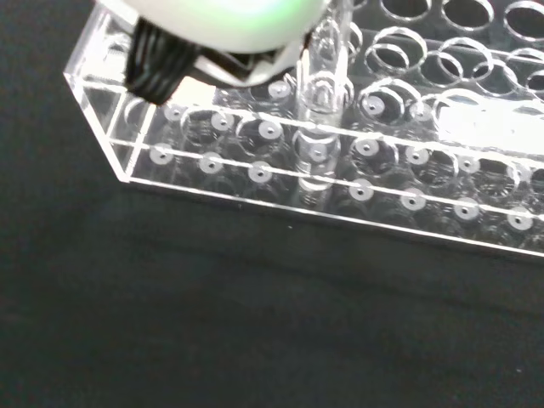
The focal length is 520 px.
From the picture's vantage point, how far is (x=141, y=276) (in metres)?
0.23

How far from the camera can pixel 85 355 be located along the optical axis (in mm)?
211

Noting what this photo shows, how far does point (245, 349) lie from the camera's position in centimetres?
21.3

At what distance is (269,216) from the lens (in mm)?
240

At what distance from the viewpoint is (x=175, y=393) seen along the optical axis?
205 mm

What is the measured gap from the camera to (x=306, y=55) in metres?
0.17

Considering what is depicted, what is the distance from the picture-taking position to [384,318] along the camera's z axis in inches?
8.68

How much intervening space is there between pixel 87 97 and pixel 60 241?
74 mm

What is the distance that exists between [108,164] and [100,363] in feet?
0.30

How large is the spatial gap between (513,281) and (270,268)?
10.6cm

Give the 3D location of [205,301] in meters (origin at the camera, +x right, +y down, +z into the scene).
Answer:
(-0.030, 0.041, 0.222)

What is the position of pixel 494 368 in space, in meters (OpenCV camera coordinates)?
(0.089, 0.067, 0.213)

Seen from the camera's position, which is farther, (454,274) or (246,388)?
(454,274)

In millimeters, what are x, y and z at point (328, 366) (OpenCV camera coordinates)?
(22, 66, 211)

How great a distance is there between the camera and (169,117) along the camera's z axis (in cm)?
25.1

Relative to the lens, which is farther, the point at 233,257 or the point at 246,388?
the point at 233,257

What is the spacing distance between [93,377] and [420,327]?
5.28 inches

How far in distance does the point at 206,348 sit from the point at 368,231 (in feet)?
0.29

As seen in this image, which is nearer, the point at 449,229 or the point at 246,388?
the point at 246,388

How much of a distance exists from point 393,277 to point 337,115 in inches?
3.24

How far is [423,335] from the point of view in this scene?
0.22 metres
